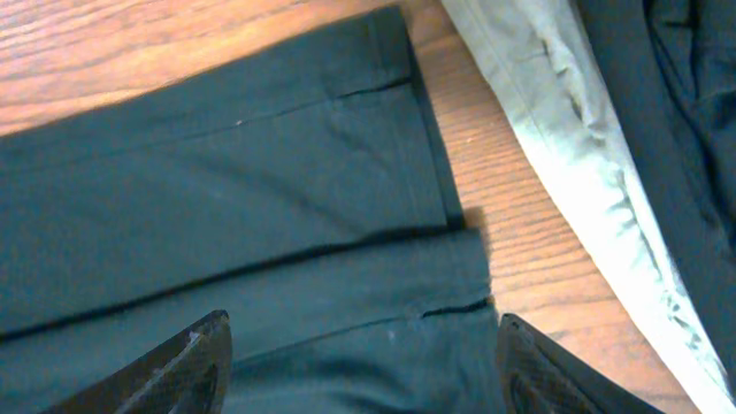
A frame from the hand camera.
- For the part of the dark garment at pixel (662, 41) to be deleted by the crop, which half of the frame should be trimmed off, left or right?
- right
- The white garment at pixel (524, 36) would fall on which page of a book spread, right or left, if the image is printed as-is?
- right
